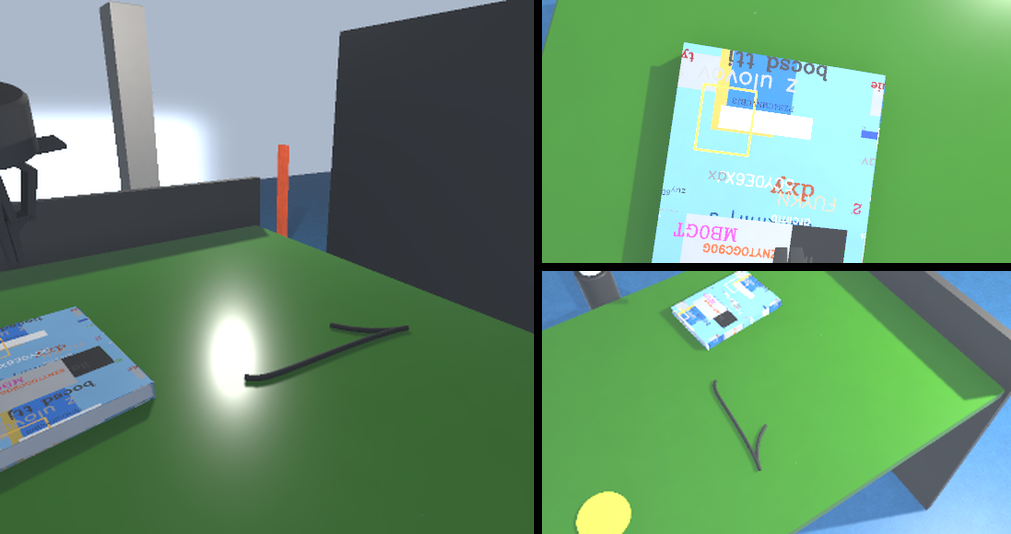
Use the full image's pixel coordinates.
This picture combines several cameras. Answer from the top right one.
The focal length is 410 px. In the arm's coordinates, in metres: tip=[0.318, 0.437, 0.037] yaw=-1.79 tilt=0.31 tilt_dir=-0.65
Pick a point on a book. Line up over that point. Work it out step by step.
Book: pixel (759, 186)
Going straight down, the gripper lands at: (767, 211)
Error right in the image ≈ -0.006 m
Error up in the image ≈ 0.018 m
Image right, in the arm's axes = (cos(yaw), sin(yaw)) = (cos(-1.79), sin(-1.79)) = (-0.217, -0.976)
Image up, in the arm's axes = (-sin(yaw), cos(yaw)) = (0.976, -0.217)
Move = error right × image right + error up × image up = -0.006 × (-0.217, -0.976) + 0.018 × (0.976, -0.217) = (0.019, 0.002) m
Target = tip + move = (0.318, 0.437) + (0.019, 0.002) = (0.337, 0.439) m
Length of the move = √(0.019² + 0.002²) = 0.019 m
Lined up before moving (within 0.02 m)? 0.019 < 0.02, so yes
